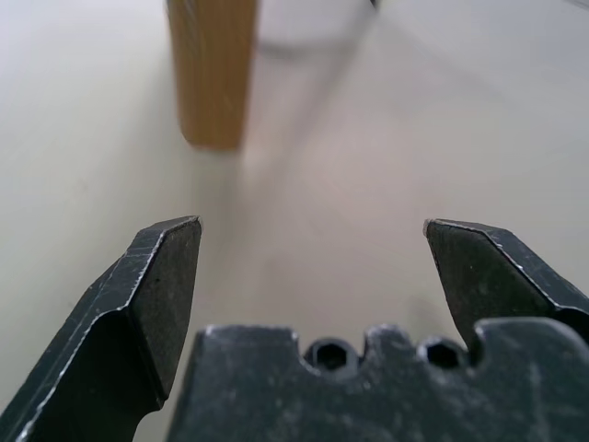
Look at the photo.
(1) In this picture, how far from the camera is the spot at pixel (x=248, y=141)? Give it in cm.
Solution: Around 16.6 cm.
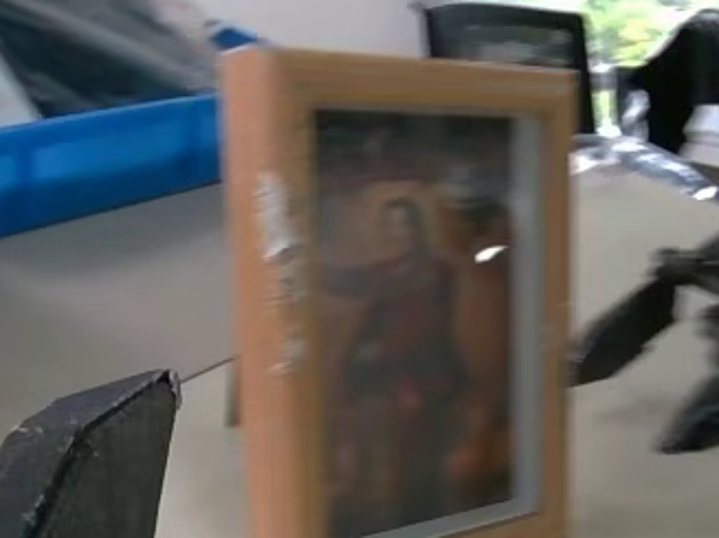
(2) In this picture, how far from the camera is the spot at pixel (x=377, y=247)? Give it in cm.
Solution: Around 26.5 cm.
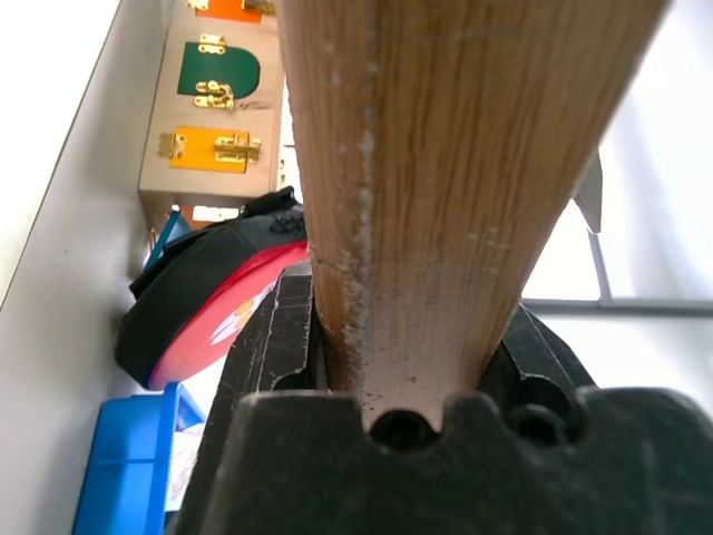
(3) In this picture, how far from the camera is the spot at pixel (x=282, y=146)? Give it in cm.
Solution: Around 48.4 cm.
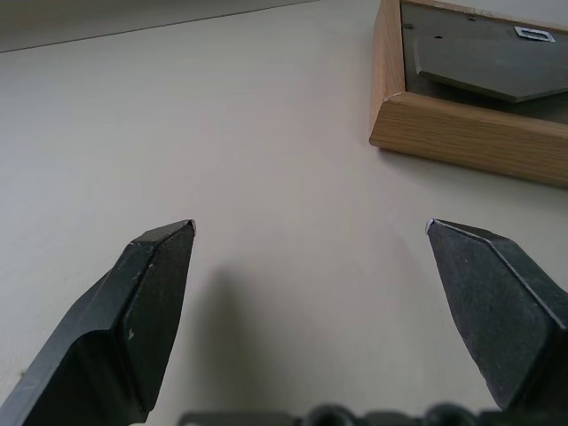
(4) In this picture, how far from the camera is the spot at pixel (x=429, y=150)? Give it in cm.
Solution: Around 14.9 cm.
